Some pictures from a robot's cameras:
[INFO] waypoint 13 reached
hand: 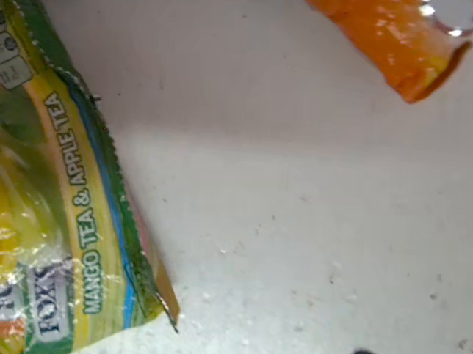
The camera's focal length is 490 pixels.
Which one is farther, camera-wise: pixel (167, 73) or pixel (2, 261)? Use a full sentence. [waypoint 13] Of pixel (167, 73) and pixel (2, 261), the more remote from the camera is pixel (167, 73).
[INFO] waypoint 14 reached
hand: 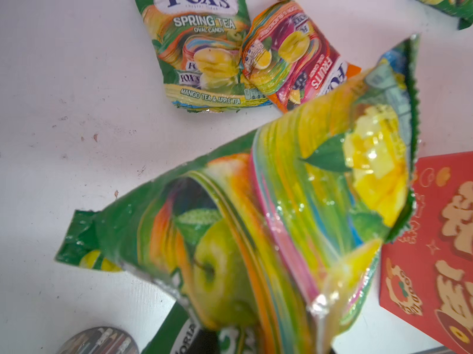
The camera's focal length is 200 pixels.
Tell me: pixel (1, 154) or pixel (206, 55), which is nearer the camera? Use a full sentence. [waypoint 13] In the comparison between pixel (1, 154) and pixel (206, 55), the closer to the camera is pixel (1, 154).
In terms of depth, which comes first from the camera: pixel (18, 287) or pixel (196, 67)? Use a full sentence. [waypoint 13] Comparing pixel (18, 287) with pixel (196, 67), the nearer to the camera is pixel (18, 287).
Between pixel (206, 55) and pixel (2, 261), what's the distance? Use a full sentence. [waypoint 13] Measured in 3D, the distance from pixel (206, 55) to pixel (2, 261) is 10 centimetres.
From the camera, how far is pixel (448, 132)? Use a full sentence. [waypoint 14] The image puts pixel (448, 132) at a depth of 32 centimetres.
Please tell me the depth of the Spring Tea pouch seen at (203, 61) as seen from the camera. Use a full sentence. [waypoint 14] The camera sees the Spring Tea pouch seen at (203, 61) at a depth of 22 centimetres.
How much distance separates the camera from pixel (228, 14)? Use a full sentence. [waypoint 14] The distance from the camera to pixel (228, 14) comes out to 24 centimetres.
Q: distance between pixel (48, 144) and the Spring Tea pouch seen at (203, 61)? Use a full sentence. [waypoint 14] The distance from pixel (48, 144) to the Spring Tea pouch seen at (203, 61) is 18 centimetres.
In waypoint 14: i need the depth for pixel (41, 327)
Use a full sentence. Along the camera's viewing axis, pixel (41, 327) is 23 centimetres out.
